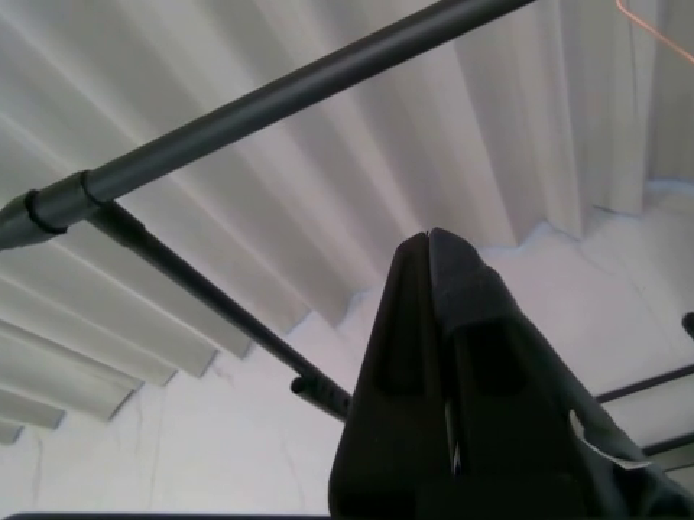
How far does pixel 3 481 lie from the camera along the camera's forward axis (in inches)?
71.63

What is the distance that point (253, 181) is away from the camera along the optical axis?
46.23 inches

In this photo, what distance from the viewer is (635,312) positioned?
3.847 feet

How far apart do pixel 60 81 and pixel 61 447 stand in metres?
1.435

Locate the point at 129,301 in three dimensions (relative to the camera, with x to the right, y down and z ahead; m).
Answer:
(-0.631, 0.122, 1.428)

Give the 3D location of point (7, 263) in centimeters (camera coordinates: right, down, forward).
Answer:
(-82.5, 0.9, 121.5)

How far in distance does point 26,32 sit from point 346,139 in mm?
599

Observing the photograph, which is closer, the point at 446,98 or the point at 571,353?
the point at 446,98

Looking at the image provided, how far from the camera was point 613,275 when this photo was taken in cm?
124.9

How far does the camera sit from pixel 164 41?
870 millimetres

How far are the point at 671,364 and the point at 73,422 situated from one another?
1.999 meters

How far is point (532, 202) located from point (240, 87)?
866 millimetres

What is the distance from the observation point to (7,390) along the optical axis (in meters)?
1.646

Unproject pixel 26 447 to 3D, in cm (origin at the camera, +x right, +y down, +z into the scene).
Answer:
(-119.9, 70.8, 185.8)

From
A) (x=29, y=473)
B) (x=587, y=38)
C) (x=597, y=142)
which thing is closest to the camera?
(x=587, y=38)

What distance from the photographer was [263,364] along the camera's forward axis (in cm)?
160.1

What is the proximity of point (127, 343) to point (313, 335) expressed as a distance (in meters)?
0.571

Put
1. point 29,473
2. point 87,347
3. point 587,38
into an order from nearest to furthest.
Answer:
1. point 587,38
2. point 87,347
3. point 29,473

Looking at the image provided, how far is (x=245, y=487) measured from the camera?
1.396m

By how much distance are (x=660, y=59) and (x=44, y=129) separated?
1315 millimetres

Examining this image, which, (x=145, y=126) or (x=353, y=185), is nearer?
(x=145, y=126)

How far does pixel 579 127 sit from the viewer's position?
3.525ft

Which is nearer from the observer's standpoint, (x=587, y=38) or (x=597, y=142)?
(x=587, y=38)
